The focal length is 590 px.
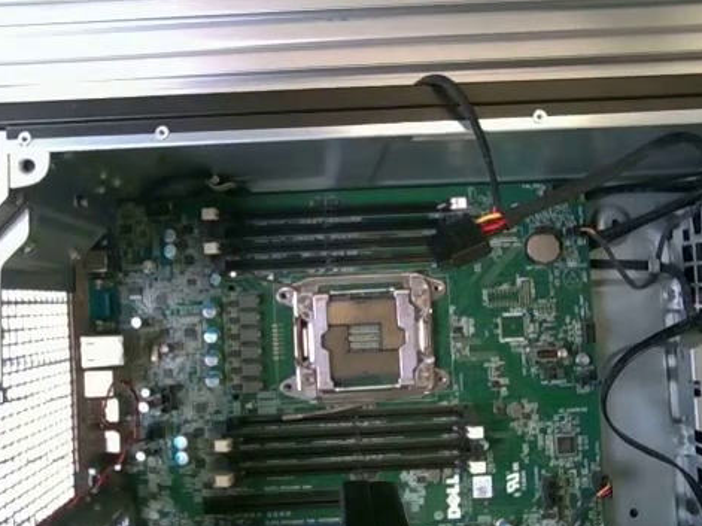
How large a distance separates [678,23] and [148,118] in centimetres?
36.2

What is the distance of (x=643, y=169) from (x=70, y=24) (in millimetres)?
373

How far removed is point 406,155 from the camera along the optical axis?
27.0 centimetres

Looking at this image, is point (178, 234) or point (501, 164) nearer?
point (501, 164)

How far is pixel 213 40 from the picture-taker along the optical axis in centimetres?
38.9

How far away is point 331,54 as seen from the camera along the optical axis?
0.392m

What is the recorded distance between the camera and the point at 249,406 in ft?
1.169

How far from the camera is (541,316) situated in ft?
1.210

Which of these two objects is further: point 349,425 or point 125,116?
point 349,425

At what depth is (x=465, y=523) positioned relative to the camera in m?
0.358

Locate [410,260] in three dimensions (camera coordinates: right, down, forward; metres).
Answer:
(0.037, -0.002, 0.366)

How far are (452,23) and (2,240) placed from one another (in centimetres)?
30.8

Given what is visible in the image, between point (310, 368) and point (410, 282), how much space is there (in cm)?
8.1

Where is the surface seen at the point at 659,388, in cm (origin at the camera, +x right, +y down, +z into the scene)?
(19.9, 8.1, 38.3)

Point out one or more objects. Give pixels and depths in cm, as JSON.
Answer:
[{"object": "ribbed metal panel", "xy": [327, 2], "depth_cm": 39.5}]

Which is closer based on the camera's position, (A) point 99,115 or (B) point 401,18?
(A) point 99,115

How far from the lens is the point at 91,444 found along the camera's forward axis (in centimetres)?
33.0

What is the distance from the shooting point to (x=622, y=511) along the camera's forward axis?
0.376m
